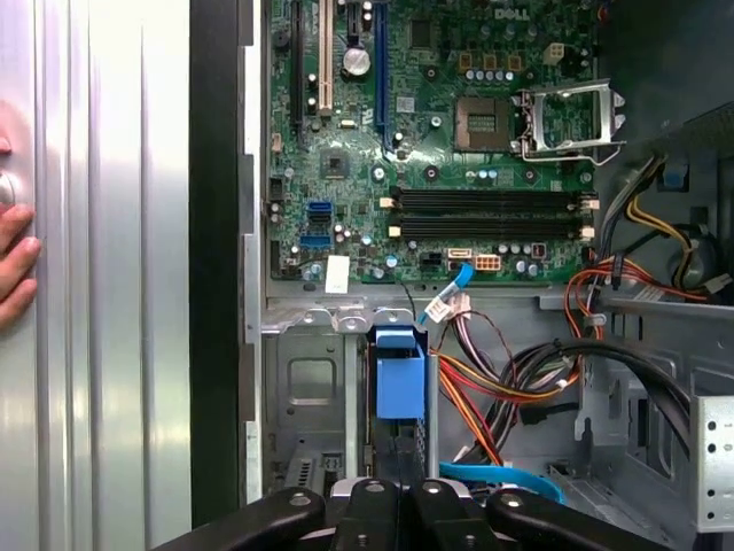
depth from camera for the spot at 380,212 roughly 335 mm
i need the depth for the spot at 135,258 roughly 348 mm
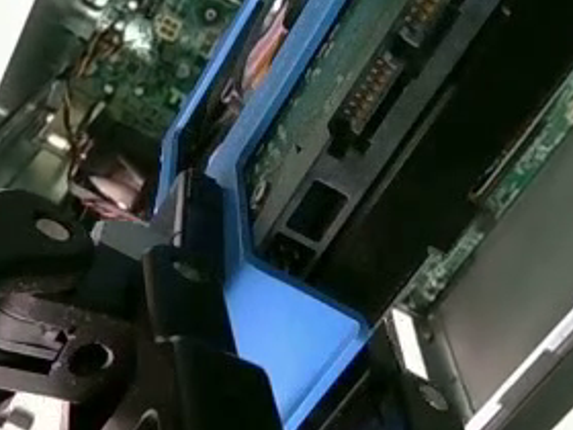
depth from camera for the spot at 262,201 roughly 151 mm
i need the depth for the spot at 334,168 roughly 138 mm
